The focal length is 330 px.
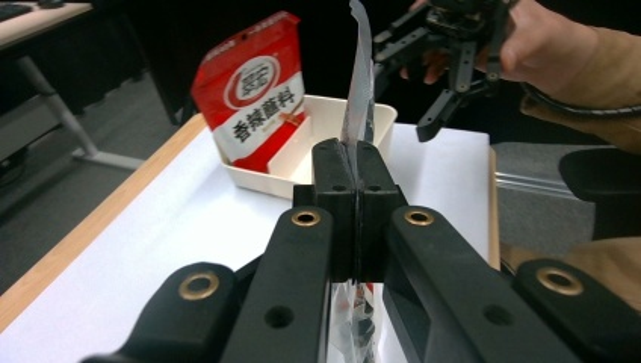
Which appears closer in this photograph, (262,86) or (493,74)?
(493,74)

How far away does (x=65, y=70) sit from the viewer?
76.35 inches

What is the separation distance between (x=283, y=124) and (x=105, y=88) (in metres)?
2.263

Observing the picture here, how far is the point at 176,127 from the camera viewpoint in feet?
6.160

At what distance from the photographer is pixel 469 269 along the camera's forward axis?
2.37 inches

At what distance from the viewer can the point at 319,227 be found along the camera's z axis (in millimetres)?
75

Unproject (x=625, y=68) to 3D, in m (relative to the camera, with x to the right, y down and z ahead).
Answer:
(0.309, -0.115, 0.331)

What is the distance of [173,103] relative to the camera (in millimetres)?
1527

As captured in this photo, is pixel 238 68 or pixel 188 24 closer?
pixel 238 68

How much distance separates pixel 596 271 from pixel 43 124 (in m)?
1.979

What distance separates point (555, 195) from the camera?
1.287m

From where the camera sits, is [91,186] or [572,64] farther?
[91,186]

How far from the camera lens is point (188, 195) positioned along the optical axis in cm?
50.2

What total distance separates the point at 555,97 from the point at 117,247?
57.9cm

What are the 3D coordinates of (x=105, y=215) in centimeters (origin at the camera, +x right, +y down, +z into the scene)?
(-33.6, 5.2, 50.8)

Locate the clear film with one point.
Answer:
(362,76)

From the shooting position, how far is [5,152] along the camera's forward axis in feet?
4.599

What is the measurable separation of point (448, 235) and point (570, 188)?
465mm
